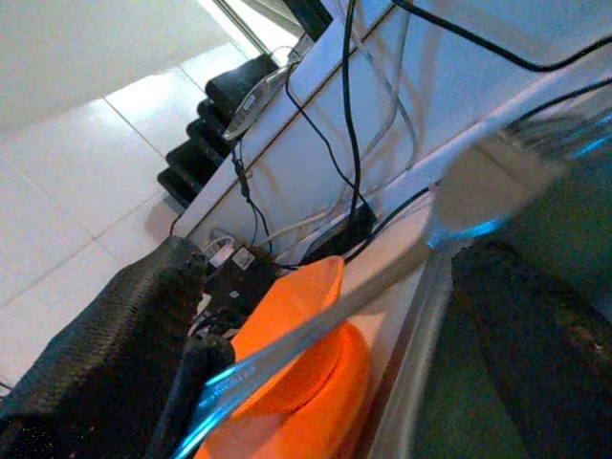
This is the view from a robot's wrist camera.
Determine the distance from point (x=492, y=304) to point (x=328, y=423). (Unit: inches) Answer: The distance is about 9 inches.
Determine the distance from point (x=450, y=102) to point (x=570, y=17). (Unit: inches) Answer: The distance is about 5 inches.
Determine the distance from point (x=166, y=360) to point (x=90, y=241). (Unit: inches) Answer: The distance is about 34 inches.
From this vantage point, how far off is point (x=492, y=304) (inches)? Answer: 3 inches or so.
Tell me the distance from the viewpoint to point (x=166, y=360). (Unit: inches) Answer: I'd say 3 inches.
